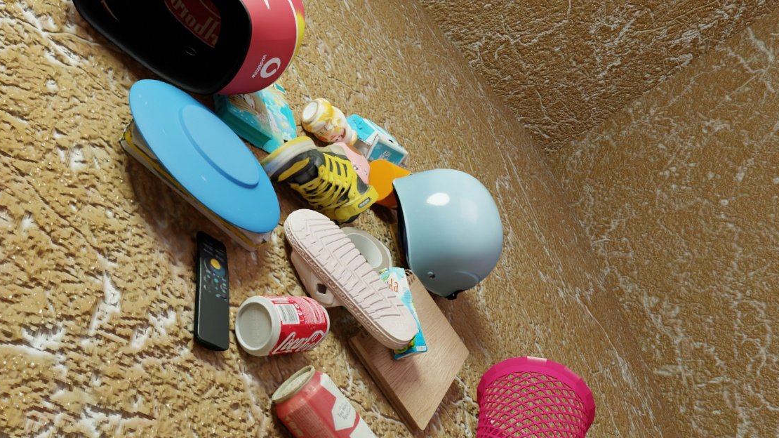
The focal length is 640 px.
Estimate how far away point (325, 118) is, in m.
1.107
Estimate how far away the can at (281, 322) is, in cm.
71.6
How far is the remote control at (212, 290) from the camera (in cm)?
68.5
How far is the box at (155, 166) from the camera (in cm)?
76.6
